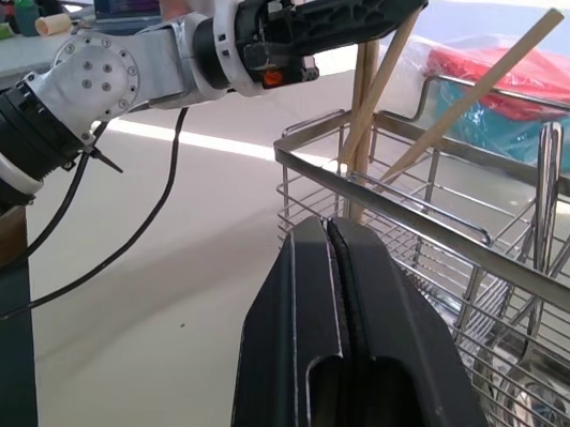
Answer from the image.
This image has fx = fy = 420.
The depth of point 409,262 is 36.5 centimetres.
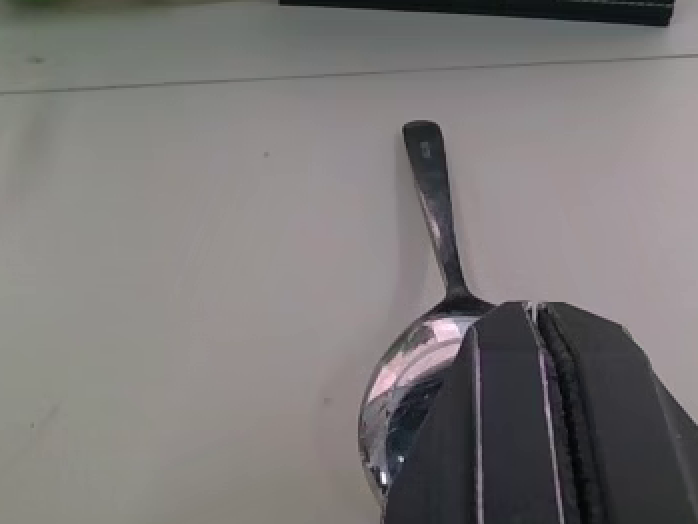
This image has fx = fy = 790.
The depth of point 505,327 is 8.1 centimetres.
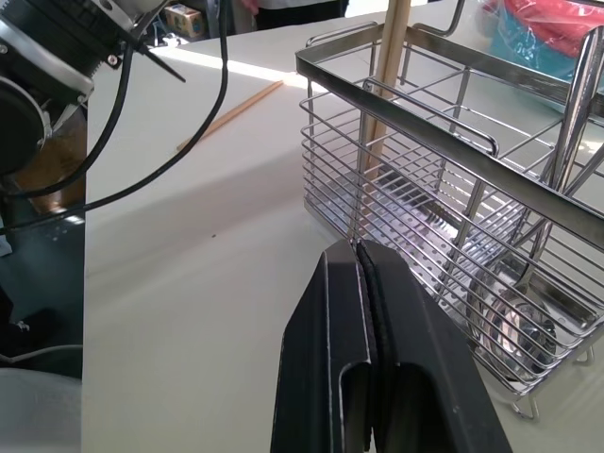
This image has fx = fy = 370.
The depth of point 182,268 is 30.2 centimetres.
